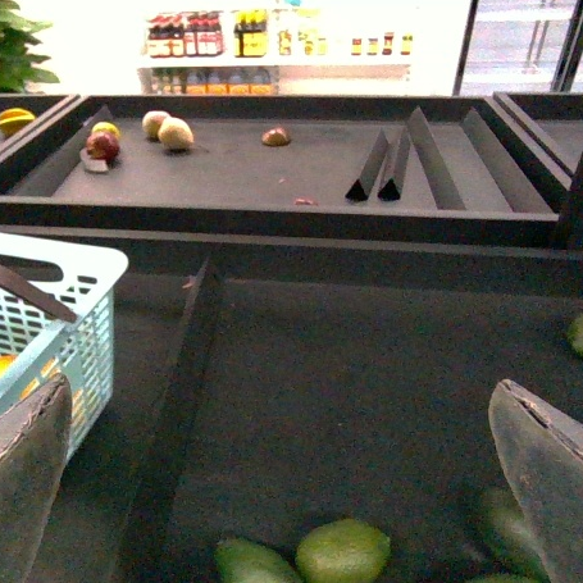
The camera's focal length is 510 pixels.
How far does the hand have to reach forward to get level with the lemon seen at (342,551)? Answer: Estimated 17.8 centimetres.
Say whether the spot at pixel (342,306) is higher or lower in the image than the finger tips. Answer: The spot at pixel (342,306) is higher in the image.
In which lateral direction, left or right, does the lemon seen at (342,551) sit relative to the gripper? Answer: Right, I think.
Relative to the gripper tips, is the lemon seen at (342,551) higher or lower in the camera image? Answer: The lemon seen at (342,551) is lower in the camera image.
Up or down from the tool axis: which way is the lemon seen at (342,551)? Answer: You'd move down.
